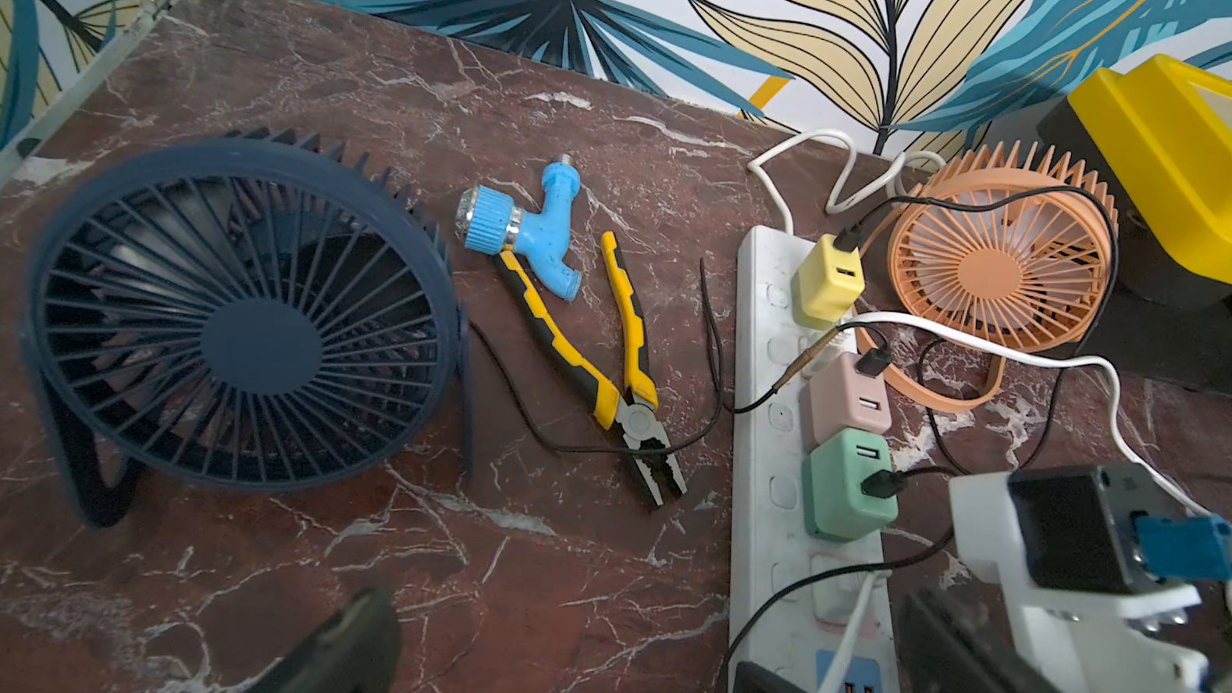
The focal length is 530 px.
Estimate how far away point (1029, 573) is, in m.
0.155
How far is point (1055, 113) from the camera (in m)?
0.427
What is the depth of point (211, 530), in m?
0.232
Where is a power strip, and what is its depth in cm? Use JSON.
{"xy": [776, 554], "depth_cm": 26.8}
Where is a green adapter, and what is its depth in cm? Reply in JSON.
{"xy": [844, 515], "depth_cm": 25.0}
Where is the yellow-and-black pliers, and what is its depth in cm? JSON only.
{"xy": [625, 411], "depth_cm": 30.0}
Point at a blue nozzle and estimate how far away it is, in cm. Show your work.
Position in the image: (495, 228)
Endpoints: (457, 230), (569, 229)
Size in the image = sqrt((569 - 457)^2 + (230 - 229)^2) = 112 px
True size ≈ 7.0 cm
Distance = focal length * true size / size in the image = 530 * 7.0 / 112 = 33.1 cm
